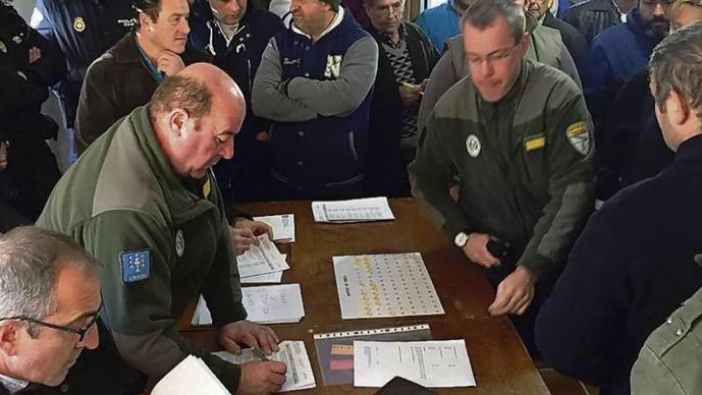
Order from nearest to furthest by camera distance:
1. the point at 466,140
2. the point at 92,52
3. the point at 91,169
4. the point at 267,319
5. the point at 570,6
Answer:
1. the point at 91,169
2. the point at 267,319
3. the point at 466,140
4. the point at 92,52
5. the point at 570,6

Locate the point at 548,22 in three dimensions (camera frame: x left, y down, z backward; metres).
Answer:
(-0.90, -0.79, -3.36)

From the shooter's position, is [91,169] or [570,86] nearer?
[91,169]

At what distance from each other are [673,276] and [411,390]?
56cm

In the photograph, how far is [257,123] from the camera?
3369 millimetres

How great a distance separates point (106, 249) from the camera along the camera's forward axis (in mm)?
1531

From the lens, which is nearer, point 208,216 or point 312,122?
point 208,216

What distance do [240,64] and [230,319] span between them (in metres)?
1.79

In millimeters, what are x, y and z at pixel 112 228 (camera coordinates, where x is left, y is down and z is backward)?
(496, 65, -1534)

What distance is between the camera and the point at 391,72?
3.26 m

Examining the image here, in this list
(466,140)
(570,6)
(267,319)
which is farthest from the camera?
(570,6)

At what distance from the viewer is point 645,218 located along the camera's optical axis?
1.44 meters

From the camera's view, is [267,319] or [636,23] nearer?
[267,319]

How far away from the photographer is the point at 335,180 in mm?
3104

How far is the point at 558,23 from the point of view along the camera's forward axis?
11.3 ft

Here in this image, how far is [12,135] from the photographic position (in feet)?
10.7

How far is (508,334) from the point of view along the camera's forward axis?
6.06 feet

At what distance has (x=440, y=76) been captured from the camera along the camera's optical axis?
2.87 meters

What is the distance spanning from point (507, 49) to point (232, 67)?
1.64 m

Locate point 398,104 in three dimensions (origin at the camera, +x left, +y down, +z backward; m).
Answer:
(-0.21, -0.42, -3.30)

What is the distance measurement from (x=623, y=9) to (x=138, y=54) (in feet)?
8.39

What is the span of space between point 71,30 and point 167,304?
96.0 inches

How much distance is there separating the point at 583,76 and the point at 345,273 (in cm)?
168
